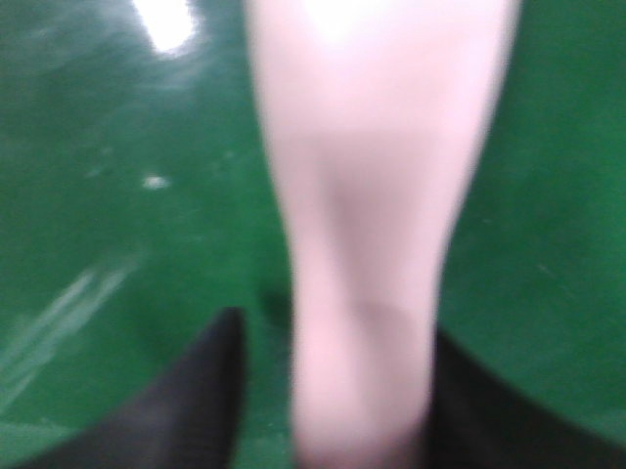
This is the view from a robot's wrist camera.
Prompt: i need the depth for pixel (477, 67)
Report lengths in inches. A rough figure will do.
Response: Roughly 4 in from the viewpoint.

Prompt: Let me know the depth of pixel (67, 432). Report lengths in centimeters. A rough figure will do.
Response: 17 cm, roughly.

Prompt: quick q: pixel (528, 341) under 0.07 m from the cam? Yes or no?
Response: No.

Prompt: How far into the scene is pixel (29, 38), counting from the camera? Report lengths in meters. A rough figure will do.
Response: About 0.13 m.

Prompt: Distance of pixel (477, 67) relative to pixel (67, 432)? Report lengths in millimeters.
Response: I'd say 174 mm.

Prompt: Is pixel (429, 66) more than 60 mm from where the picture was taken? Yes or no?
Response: Yes.

